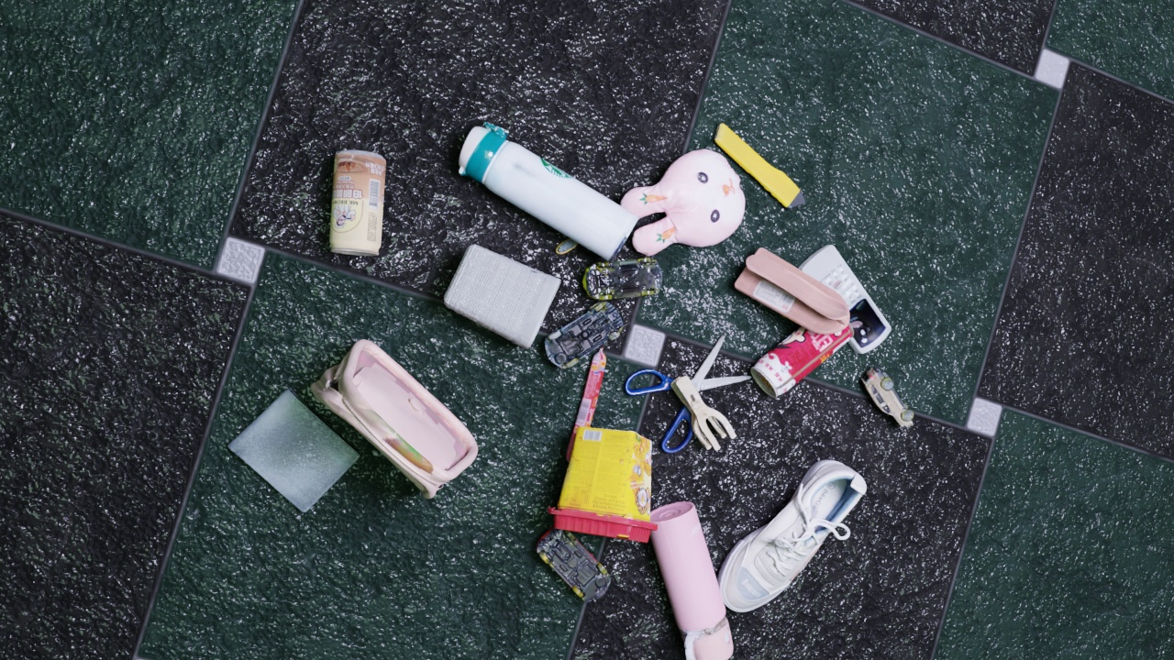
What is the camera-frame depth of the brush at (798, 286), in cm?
105.4
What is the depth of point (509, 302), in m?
0.956
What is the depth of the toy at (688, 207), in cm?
105.7
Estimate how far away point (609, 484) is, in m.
0.954
